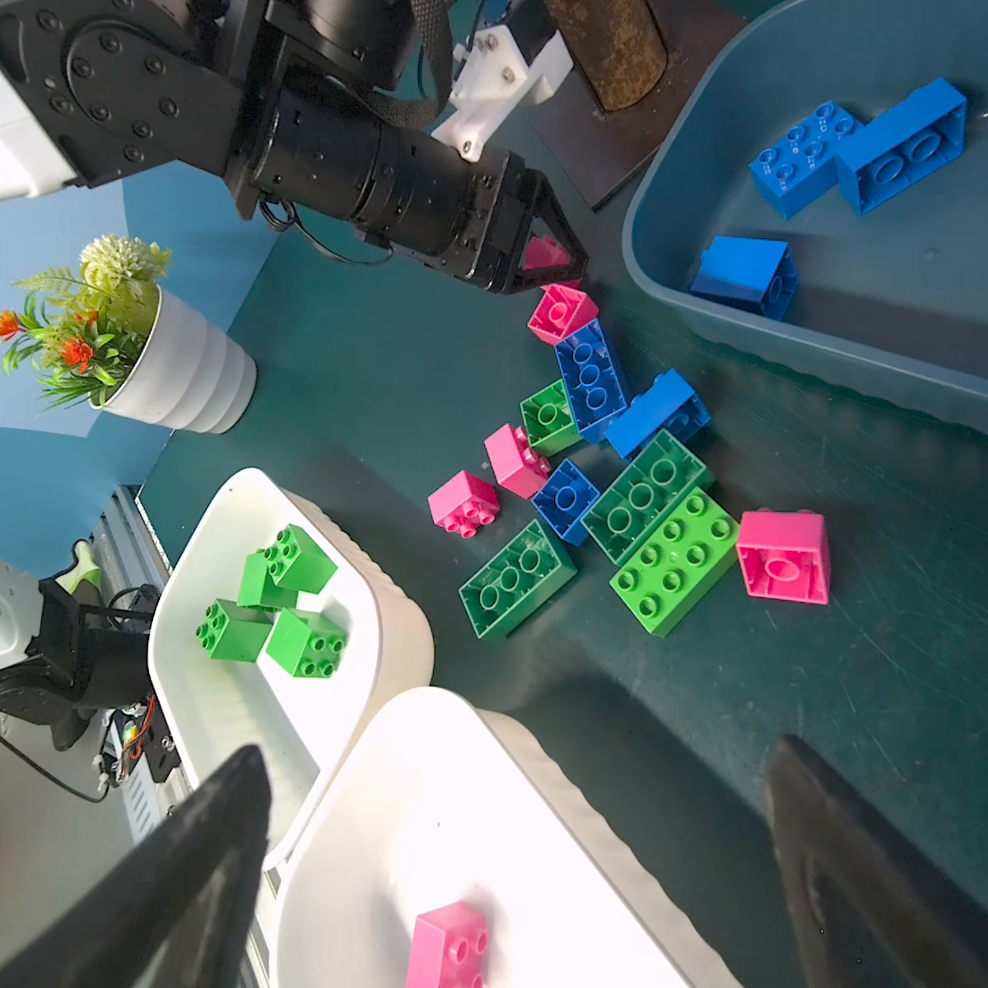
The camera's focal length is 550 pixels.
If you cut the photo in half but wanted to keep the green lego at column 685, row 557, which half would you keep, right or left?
right
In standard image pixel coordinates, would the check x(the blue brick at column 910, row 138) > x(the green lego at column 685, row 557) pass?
yes
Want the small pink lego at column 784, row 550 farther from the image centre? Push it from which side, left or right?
left
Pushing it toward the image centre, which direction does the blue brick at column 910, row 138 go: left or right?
left
